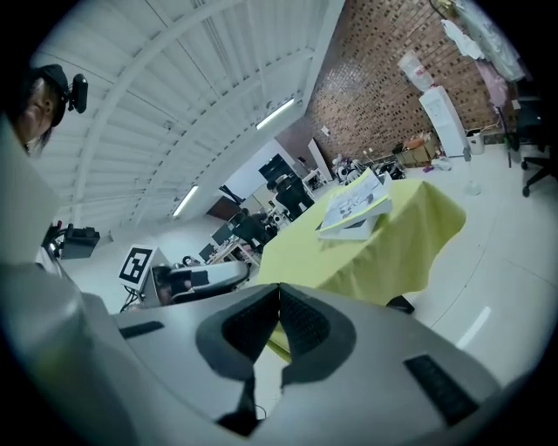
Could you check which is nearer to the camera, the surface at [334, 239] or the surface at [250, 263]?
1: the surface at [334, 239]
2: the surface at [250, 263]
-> 1
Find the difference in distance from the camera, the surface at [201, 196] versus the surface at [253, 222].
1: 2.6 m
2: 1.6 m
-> 2
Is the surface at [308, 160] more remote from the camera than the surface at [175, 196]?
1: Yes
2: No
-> 1
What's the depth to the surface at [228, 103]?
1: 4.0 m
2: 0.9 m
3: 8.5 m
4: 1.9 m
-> 4
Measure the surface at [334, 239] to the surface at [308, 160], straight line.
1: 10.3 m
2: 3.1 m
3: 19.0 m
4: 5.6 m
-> 4
